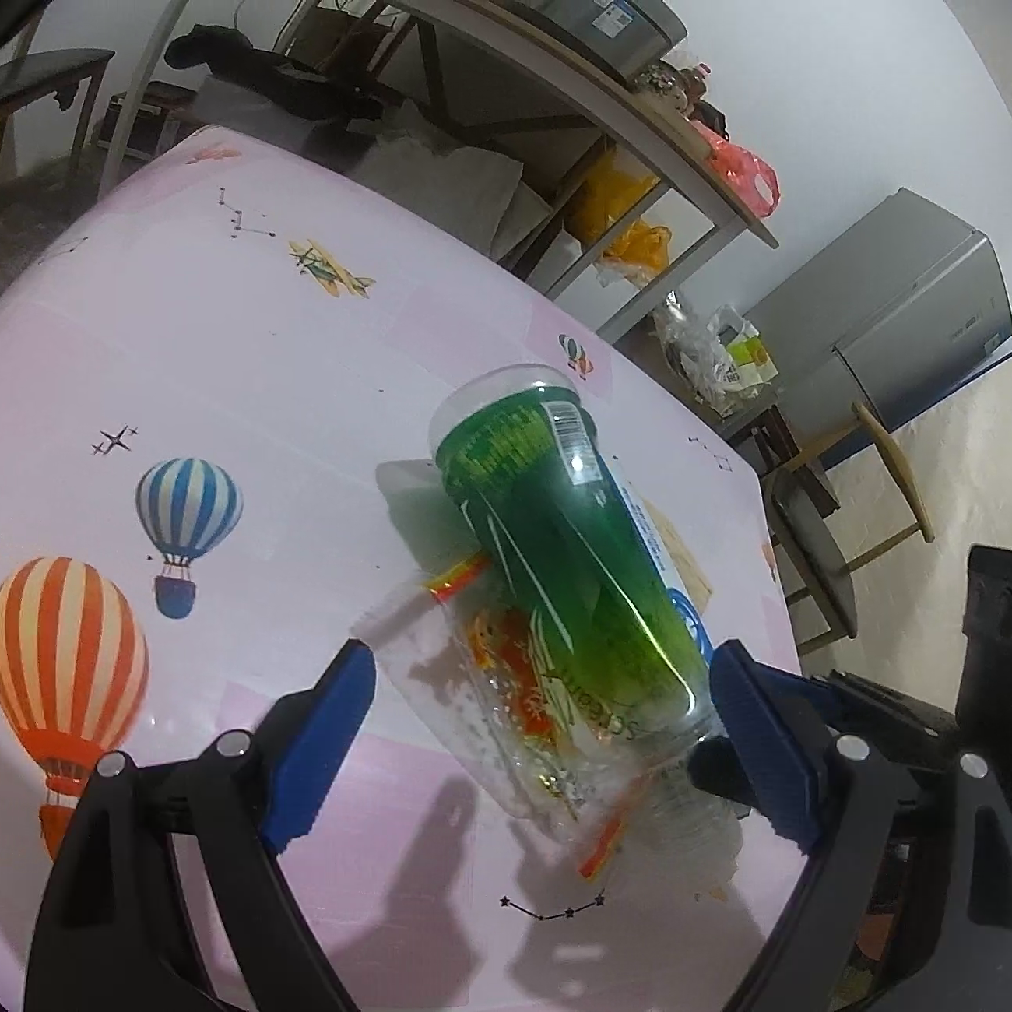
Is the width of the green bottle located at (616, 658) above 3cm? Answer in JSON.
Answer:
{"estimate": true}
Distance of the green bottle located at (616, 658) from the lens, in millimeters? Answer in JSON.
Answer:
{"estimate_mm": 159}
